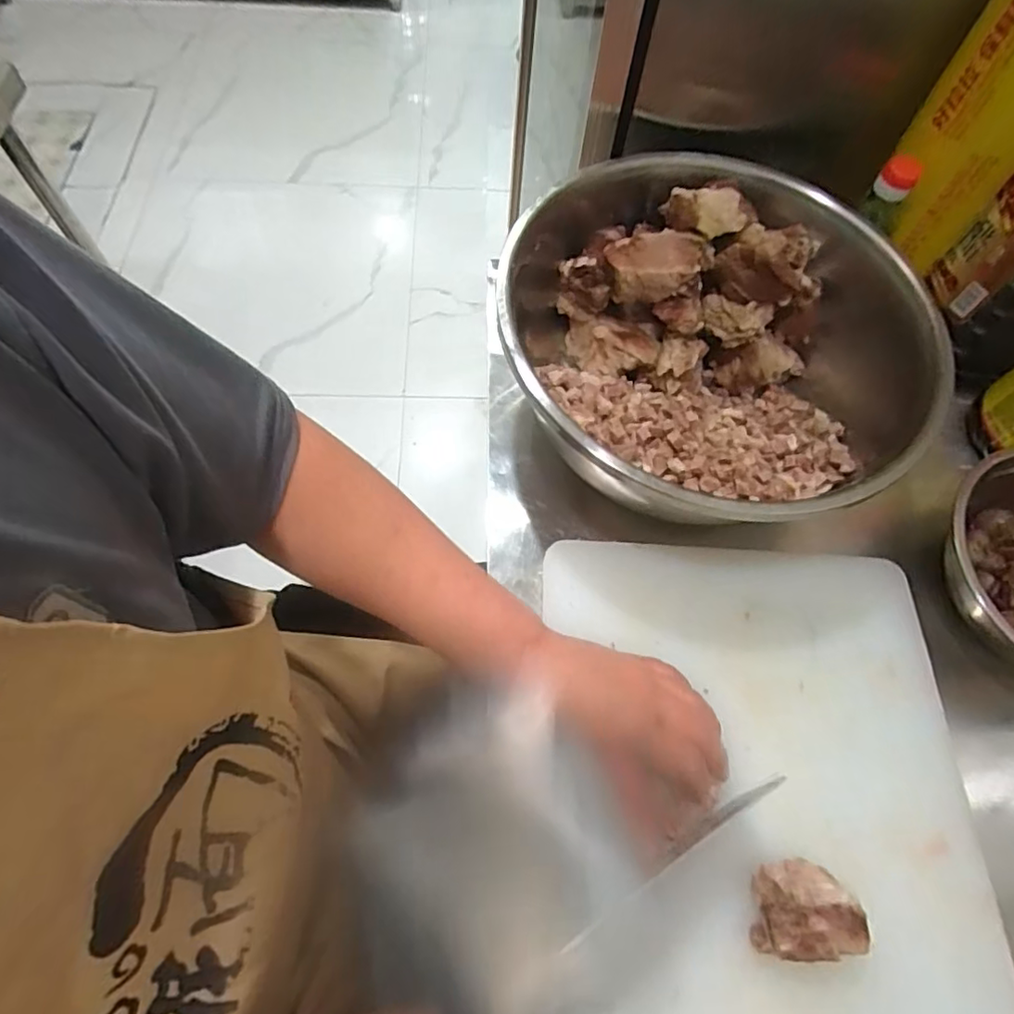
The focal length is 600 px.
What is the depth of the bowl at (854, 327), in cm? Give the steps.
Opposite edges: (498, 336), (950, 336)
Physical size: about 39.0 cm
Size in pixels = 950 - 498 = 452 px
Depth = focal length * physical size / size in pixels = 600 * 39.0 / 452 = 51.8 cm
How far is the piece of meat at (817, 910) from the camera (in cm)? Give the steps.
Opposite edges: (749, 932), (870, 932)
Physical size: about 7.6 cm
Size in pixels = 870 - 749 = 121 px
Depth = focal length * physical size / size in pixels = 600 * 7.6 / 121 = 37.7 cm
